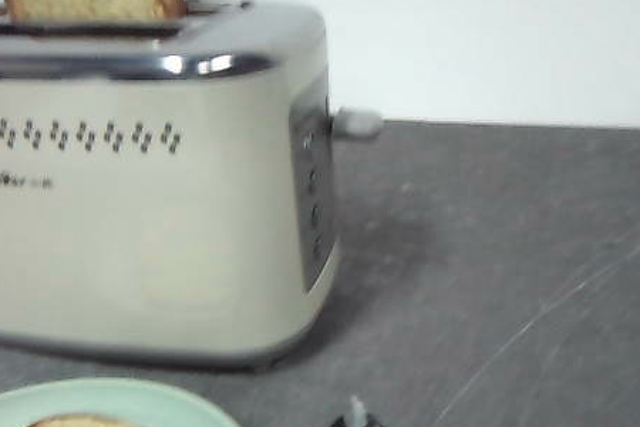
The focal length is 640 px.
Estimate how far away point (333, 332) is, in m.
0.41
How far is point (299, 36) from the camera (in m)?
0.32
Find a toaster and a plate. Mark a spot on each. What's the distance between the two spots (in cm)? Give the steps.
Toaster: pixel (113, 188), depth ≈ 30.7 cm
Plate: pixel (185, 420), depth ≈ 32.2 cm
Gap across the image ≈ 11.8 cm
Depth gap = 32.2 − 30.7 = 1.5 cm
Straight-line distance = √(gap across the image² + depth gap²) = √(11.8² + 1.5²) = 11.9 cm
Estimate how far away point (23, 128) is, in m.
0.30
